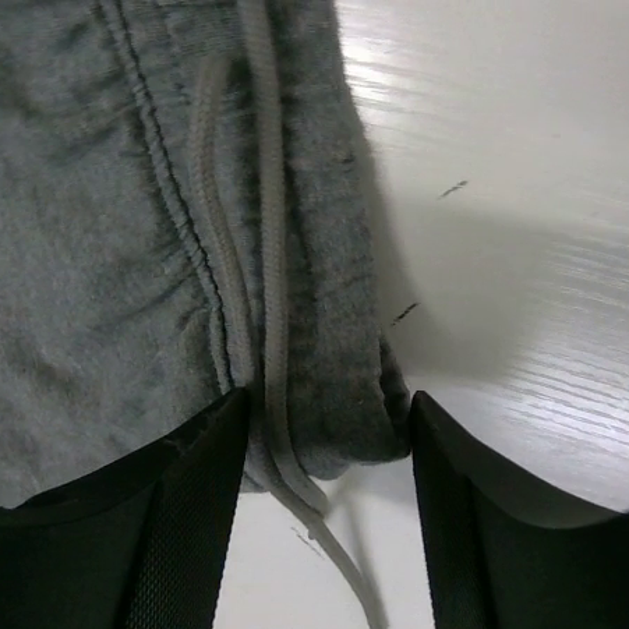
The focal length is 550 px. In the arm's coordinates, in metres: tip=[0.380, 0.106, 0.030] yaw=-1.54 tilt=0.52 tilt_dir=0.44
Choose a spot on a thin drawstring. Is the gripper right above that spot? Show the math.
Thin drawstring: at (279, 473)
Where the gripper would land: (328, 400)
Gap right in the image: about -0.012 m
Gap up in the image: about -0.020 m
Image right, in the arm's axes = (cos(yaw), sin(yaw)) = (cos(-1.54), sin(-1.54)) = (0.031, -1.000)
Image up, in the arm's axes = (-sin(yaw), cos(yaw)) = (1.000, 0.031)
Move = gap right * image right + gap up * image up = -0.012 * (0.031, -1.000) + (-0.020) * (1.000, 0.031) = (-0.020, 0.011) m
Goal = tip + move = (0.380, 0.106) + (-0.020, 0.011) = (0.360, 0.117) m
Distance to move = sqrt((-0.020)^2 + 0.011^2) = 0.023 m
Lined up (within 0.02 m)? 0.023 >= 0.02, so no
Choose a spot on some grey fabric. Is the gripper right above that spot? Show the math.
Grey fabric: at (63, 338)
Where the gripper would land: (328, 400)
Gap right in the image: about -0.082 m
Gap up in the image: about 0.011 m
Image right, in the arm's axes = (cos(yaw), sin(yaw)) = (cos(-1.54), sin(-1.54)) = (0.031, -1.000)
Image up, in the arm's axes = (-sin(yaw), cos(yaw)) = (1.000, 0.031)
Move = gap right * image right + gap up * image up = -0.082 * (0.031, -1.000) + 0.011 * (1.000, 0.031) = (0.008, 0.082) m
Goal = tip + move = (0.380, 0.106) + (0.008, 0.082) = (0.388, 0.188) m
Distance to move = sqrt(0.008^2 + 0.082^2) = 0.082 m
Lined up (within 0.02 m)? 0.082 >= 0.02, so no
